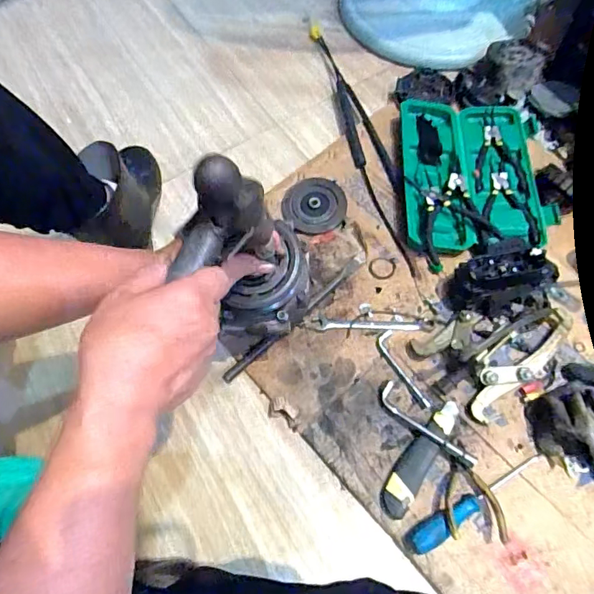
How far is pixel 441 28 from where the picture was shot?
0.997 meters

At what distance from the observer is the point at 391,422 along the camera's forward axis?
2.089 feet

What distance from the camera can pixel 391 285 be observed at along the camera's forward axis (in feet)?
2.403

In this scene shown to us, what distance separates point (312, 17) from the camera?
1053 mm

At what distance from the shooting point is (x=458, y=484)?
0.587 metres

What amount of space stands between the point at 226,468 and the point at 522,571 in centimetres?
37.4

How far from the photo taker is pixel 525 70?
2.882 ft

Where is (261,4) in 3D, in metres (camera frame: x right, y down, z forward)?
(-0.081, -0.671, 1.094)

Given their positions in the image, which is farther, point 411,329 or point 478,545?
point 411,329

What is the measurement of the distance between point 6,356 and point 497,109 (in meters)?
0.915

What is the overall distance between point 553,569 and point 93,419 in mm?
557

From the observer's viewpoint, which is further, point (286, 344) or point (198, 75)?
point (198, 75)

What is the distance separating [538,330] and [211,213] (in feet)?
1.743

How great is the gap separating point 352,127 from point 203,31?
432mm

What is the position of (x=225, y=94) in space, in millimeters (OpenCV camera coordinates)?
(-148, -417, 983)

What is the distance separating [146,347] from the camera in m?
0.288

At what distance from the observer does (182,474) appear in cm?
62.3

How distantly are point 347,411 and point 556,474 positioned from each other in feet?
0.885

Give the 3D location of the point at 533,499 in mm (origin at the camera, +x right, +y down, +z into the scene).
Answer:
(291, 249, 586)

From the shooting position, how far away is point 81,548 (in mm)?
233

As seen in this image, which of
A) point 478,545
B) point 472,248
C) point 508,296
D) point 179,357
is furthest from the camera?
point 472,248

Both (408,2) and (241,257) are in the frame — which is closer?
(241,257)

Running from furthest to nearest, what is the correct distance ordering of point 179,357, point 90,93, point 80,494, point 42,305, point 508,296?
1. point 90,93
2. point 508,296
3. point 42,305
4. point 179,357
5. point 80,494
